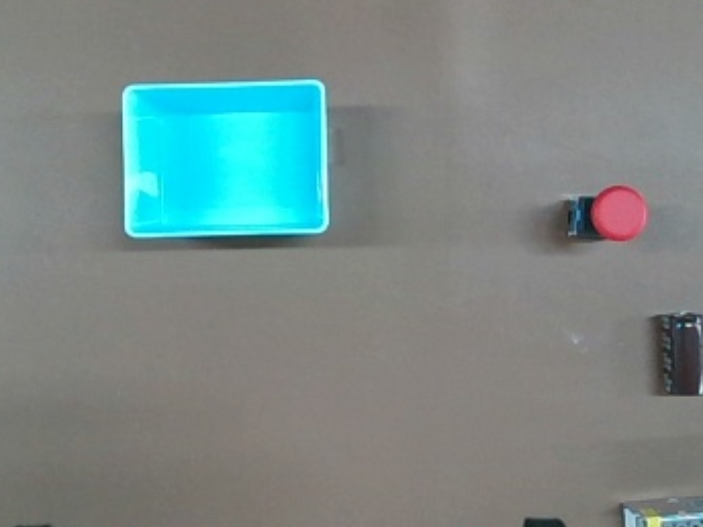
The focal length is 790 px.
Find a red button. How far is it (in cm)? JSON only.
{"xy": [620, 213], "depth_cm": 54.5}
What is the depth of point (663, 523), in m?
0.588
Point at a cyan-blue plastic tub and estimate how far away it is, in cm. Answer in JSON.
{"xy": [225, 160], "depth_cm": 62.7}
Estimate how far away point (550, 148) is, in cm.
62.6
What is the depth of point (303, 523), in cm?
62.3
